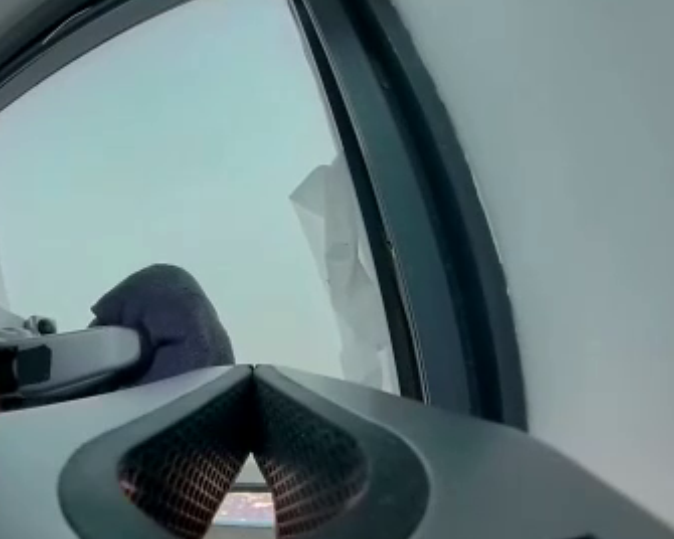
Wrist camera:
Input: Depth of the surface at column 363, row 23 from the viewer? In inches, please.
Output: 9.0
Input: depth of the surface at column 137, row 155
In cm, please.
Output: 37.9
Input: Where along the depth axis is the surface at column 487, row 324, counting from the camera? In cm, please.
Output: 20.4
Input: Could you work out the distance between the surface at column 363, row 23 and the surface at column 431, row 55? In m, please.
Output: 0.087
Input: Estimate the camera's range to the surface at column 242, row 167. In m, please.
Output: 0.384
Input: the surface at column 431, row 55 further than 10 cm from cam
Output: yes
